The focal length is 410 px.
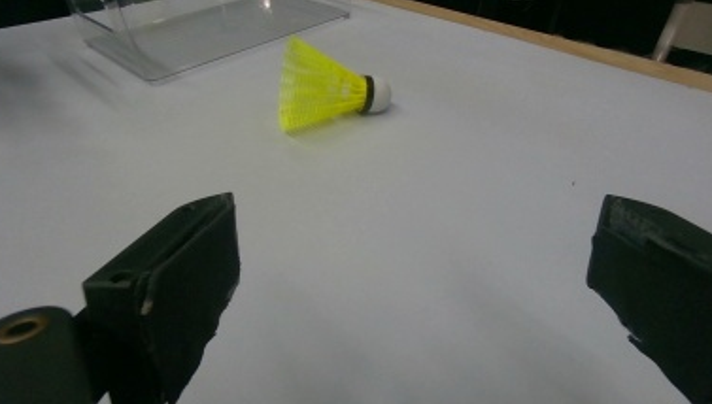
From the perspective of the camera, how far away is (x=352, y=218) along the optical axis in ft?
0.74

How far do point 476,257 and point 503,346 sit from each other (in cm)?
4.8

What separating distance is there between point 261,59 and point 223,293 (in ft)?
1.15

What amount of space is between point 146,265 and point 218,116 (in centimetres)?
27.2

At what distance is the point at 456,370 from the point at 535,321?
4.3 cm

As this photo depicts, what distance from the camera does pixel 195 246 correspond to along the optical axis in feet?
0.24

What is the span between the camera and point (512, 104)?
315 mm

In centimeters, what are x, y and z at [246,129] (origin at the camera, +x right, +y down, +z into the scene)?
(-7.9, -5.3, 29.9)

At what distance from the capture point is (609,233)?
8.1cm

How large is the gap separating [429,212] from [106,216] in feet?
0.59

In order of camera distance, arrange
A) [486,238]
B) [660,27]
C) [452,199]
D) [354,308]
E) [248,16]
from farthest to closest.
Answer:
[660,27] → [248,16] → [452,199] → [486,238] → [354,308]

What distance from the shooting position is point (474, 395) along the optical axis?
0.15 m

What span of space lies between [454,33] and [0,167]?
1.327ft

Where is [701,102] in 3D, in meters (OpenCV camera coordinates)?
(0.271, -0.078, 0.307)

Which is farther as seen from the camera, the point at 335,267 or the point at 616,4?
the point at 616,4

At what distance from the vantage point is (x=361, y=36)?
432mm

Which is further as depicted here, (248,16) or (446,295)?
(248,16)

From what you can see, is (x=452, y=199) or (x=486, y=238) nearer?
(x=486, y=238)

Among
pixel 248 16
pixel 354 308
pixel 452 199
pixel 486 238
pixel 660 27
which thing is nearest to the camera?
pixel 354 308

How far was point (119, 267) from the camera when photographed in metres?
0.06

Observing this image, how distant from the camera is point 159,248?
0.226ft

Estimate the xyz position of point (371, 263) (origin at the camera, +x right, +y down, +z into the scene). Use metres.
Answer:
(0.008, 0.030, 0.203)

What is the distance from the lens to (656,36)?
113.1 centimetres
